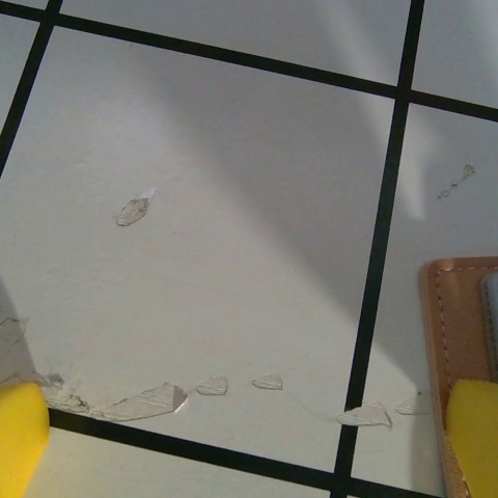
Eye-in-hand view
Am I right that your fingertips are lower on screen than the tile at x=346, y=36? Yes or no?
yes
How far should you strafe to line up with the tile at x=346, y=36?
right 0.028 metres
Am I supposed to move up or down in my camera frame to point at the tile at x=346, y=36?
up
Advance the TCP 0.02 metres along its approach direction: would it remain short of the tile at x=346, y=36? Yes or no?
yes
